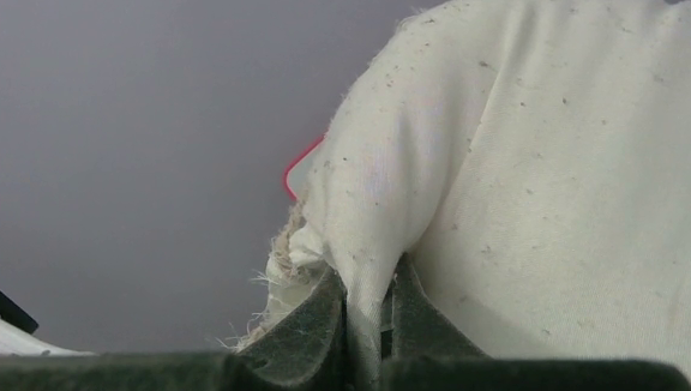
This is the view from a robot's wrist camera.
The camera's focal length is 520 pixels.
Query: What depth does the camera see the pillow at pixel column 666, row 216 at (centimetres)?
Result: The depth of the pillow at pixel column 666, row 216 is 14.3 centimetres.
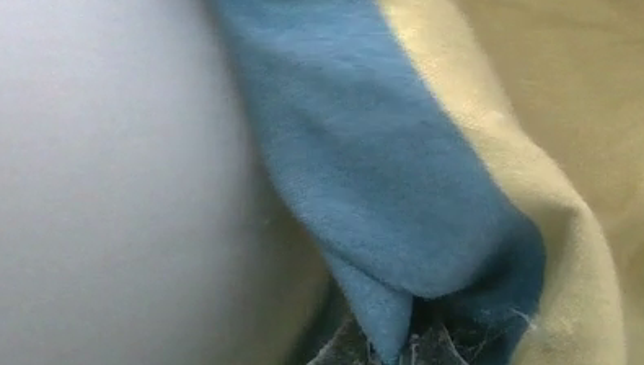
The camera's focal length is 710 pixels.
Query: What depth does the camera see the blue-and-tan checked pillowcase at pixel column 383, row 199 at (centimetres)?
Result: The depth of the blue-and-tan checked pillowcase at pixel column 383, row 199 is 13.7 centimetres.
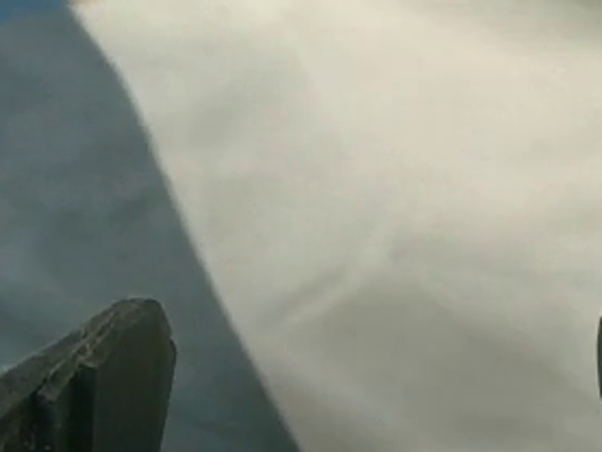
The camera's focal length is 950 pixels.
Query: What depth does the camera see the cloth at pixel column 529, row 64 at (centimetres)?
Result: The depth of the cloth at pixel column 529, row 64 is 17.7 centimetres.
